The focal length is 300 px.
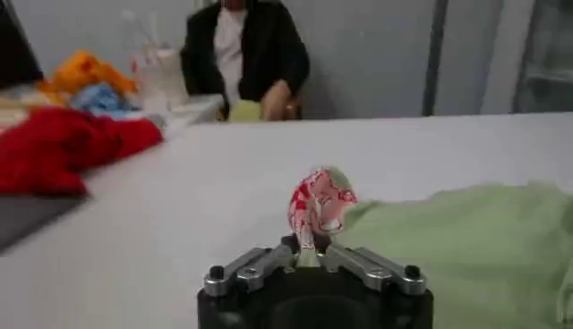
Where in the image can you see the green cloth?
(466, 242)

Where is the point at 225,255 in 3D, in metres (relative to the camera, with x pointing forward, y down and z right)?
(0.266, 0.078, -0.056)

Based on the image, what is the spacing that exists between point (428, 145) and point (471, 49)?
1.503m

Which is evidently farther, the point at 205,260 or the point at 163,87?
the point at 163,87

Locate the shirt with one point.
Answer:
(315,205)

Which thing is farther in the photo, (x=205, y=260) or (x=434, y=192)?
(x=434, y=192)

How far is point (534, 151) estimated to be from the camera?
1.314 ft

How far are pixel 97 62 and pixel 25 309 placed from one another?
673 mm

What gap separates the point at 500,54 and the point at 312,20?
989mm

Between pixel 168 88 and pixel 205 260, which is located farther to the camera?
pixel 168 88

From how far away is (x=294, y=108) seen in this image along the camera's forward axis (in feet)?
3.517

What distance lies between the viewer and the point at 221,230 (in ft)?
0.978

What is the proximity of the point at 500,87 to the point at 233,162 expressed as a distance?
1.626 metres

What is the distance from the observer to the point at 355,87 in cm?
175.4

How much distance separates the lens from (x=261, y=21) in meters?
1.059

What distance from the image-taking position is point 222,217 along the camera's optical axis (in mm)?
317

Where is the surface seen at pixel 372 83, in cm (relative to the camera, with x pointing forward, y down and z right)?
(173.3, -49.8, 49.7)

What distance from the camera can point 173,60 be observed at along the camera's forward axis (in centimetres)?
76.3

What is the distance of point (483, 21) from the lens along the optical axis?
59.75 inches
